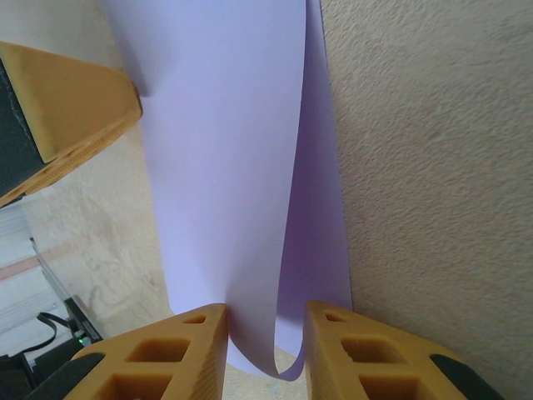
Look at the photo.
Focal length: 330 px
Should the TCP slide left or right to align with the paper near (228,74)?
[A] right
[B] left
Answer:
[B]
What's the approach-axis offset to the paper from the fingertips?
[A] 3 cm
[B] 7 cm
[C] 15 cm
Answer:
[A]
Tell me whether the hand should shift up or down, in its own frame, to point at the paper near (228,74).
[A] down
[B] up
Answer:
[B]
